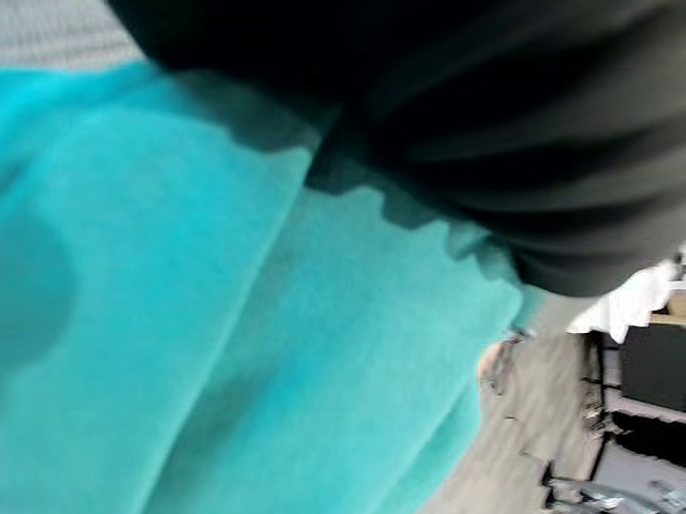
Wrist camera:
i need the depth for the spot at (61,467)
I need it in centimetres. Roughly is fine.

About 5 cm

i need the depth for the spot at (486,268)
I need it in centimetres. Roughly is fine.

About 8 cm

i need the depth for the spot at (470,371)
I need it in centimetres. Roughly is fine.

About 9 cm

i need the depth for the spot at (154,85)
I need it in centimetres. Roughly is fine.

About 6 cm

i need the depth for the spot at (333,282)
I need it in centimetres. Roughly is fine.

About 7 cm

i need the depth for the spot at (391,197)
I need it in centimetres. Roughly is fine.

About 7 cm

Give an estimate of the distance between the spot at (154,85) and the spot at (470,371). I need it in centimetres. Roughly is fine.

About 10 cm

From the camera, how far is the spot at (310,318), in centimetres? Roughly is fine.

About 7 cm

